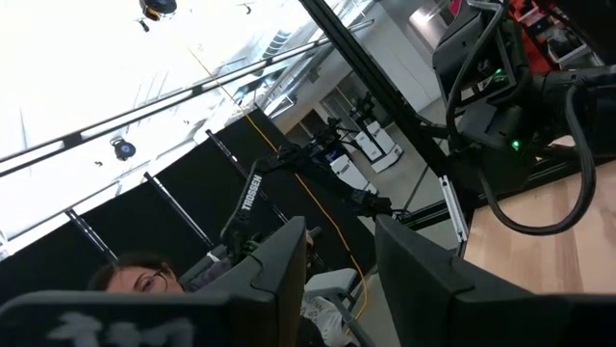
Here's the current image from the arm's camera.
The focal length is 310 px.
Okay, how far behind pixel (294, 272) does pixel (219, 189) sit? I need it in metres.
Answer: 2.2
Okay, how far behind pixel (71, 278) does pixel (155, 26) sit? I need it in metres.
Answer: 1.0
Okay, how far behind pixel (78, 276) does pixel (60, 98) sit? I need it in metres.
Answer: 0.7
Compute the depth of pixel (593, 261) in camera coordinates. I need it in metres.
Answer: 0.4
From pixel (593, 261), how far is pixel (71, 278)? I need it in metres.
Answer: 2.1
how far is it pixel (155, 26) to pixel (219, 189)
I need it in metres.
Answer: 1.6
